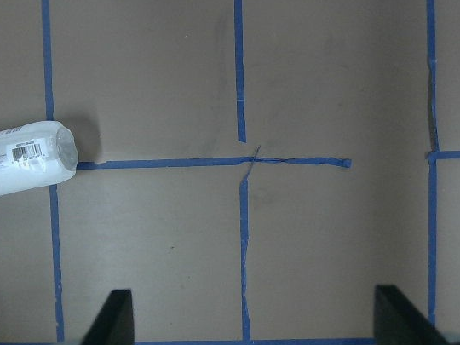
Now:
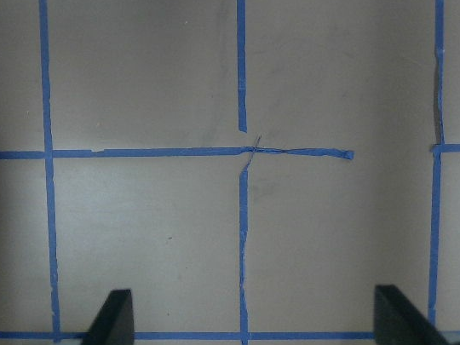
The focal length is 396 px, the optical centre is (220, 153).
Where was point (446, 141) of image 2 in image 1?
[441, 148]
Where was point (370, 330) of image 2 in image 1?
[372, 335]
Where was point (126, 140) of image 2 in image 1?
[128, 151]
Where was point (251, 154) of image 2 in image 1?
[251, 164]
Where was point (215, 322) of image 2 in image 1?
[217, 330]
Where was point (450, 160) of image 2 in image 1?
[445, 167]
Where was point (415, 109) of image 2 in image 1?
[410, 117]
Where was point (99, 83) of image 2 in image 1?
[101, 96]
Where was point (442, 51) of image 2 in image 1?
[435, 61]
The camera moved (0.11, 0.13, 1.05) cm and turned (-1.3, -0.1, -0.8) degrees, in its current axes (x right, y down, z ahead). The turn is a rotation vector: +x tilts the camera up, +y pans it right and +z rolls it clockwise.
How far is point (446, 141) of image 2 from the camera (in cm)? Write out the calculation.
Match in image 1: (441, 148)
Lens distortion: small
With the camera's turn undone = (441, 148) rotated by (1.3, 0.1, 0.8) degrees = (442, 142)
Shift in x = 442 - 446 = -4 px, too small to triangulate
Depth: about 48.2 cm
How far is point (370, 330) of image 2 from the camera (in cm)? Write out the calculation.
Match in image 1: (372, 335)
Lens distortion: small
With the camera's turn undone = (372, 335) rotated by (1.3, 0.1, 0.8) degrees = (369, 326)
Shift in y = 326 - 330 = -4 px, too small to triangulate
Depth: about 50.4 cm
